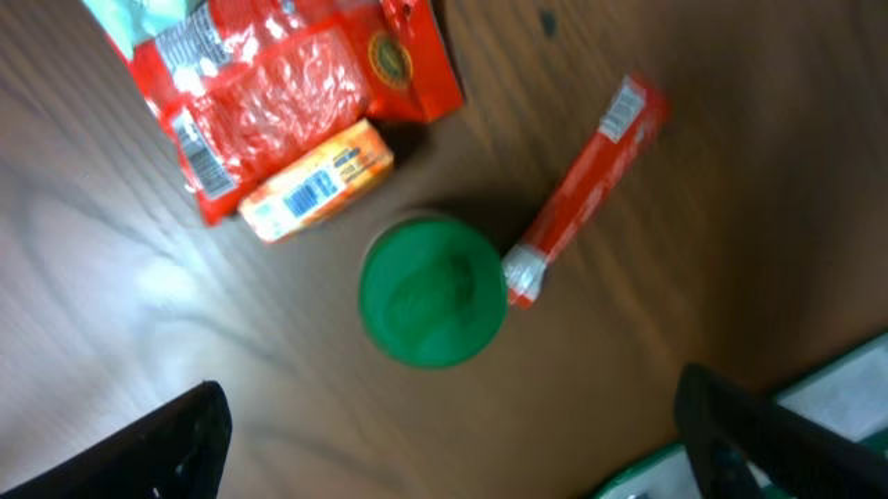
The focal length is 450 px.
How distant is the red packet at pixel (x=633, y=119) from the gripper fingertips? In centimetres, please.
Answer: Approx. 23.9 cm
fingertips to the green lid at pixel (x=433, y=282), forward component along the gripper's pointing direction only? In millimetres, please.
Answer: Approx. 89 mm
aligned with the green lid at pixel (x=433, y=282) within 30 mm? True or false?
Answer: True
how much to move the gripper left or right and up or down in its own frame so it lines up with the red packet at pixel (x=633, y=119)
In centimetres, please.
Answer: Right: 11.5 cm; up: 2.9 cm
